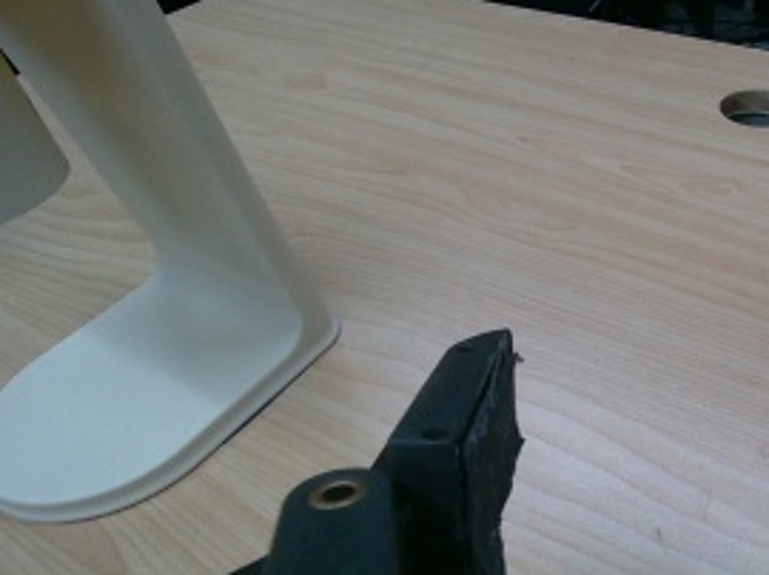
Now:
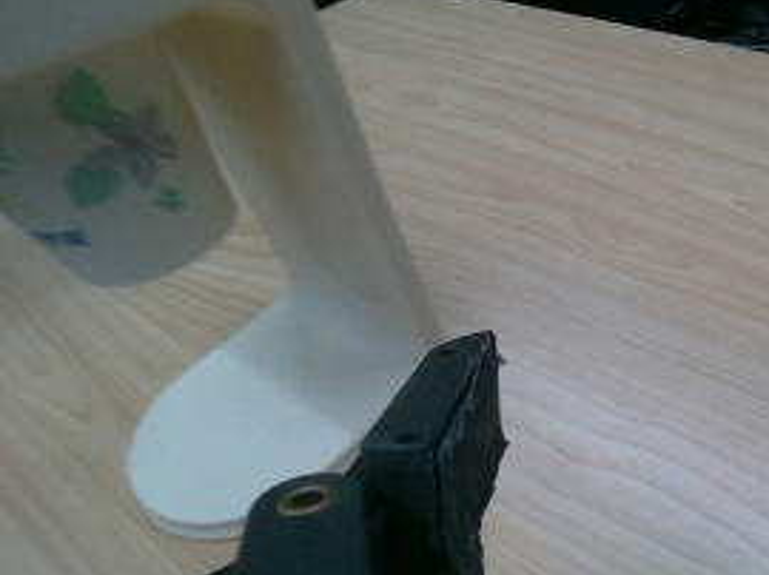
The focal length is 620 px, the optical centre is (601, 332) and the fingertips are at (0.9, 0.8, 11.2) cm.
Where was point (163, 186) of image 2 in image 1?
out of view
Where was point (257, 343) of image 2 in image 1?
[124, 323]
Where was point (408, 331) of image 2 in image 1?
[283, 303]
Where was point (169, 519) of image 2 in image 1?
[15, 503]
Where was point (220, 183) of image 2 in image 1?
[47, 136]
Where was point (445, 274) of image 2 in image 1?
[330, 248]
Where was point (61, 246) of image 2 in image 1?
out of view
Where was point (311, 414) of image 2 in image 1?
[181, 391]
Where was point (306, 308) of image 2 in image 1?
[176, 285]
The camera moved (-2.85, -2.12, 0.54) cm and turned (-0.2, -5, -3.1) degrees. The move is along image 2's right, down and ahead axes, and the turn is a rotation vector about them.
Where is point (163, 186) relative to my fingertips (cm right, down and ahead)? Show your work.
Same point in image 1: out of view, so can't triangulate
Depth ≈ 17.9 cm
Right of the camera ≈ -12.8 cm
Down from the camera ≈ -4.3 cm
From the fingertips = (right, down, depth) - fingertips = (-12.8, -4.3, 17.9) - (0.9, 0.8, 11.2) = (-13.7, -5.1, 6.7) cm
Is that point where the fingertips would close? no
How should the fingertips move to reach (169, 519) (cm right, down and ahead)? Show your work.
Same point in image 1: (15, 503)
Lens distortion: small
Corrected for the turn = (15, 503) rotated by (0.2, 5, 3.1) degrees = (103, 460)
Shift in x = 103 - 169 = -66 px
Pixels from centre = 103 - 601 = -498 px
Depth = (focal length × move right - pixels from centre × move ahead) / shift = (620 × (-2.85) - (-498) × 0.54) / (-66) = (-1767 - (-268.92)) / (-66) = -1498.08 / (-66) = 22.7 cm
Right of the camera ≈ -16.0 cm
Down from the camera ≈ 6.9 cm
From the fingertips = (right, down, depth) - fingertips = (-16.0, 6.9, 22.7) - (0.9, 0.8, 11.2) = (-16.9, 6.1, 11.5) cm
Is that point where the fingertips would close? no
